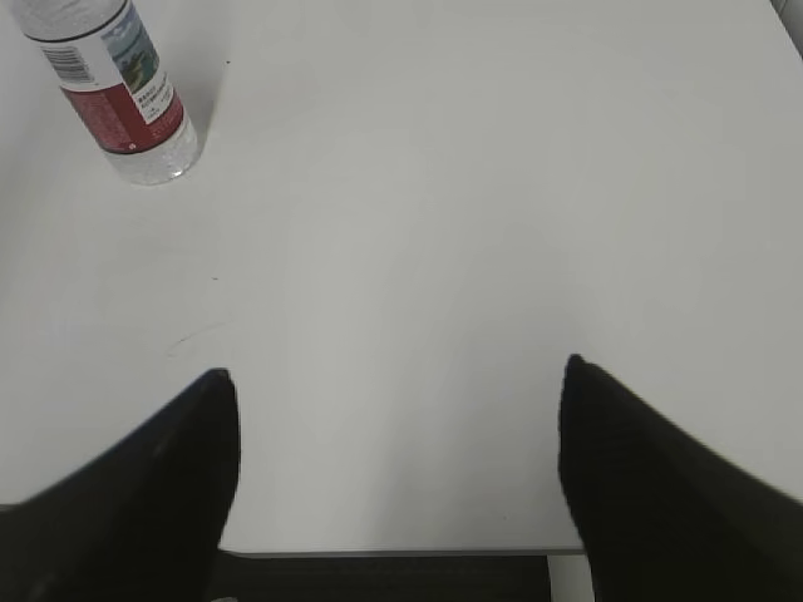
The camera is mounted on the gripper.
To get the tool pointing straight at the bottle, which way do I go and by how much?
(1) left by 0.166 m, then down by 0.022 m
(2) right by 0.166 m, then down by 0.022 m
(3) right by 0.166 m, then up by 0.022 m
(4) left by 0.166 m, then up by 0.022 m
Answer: (4)
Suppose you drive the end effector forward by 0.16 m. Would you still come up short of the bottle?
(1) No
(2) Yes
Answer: (2)
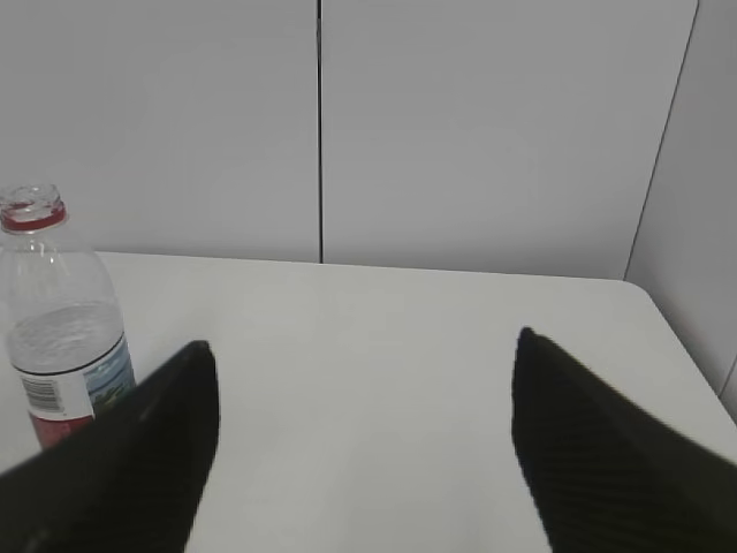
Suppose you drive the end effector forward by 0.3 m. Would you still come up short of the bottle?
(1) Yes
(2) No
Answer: (2)
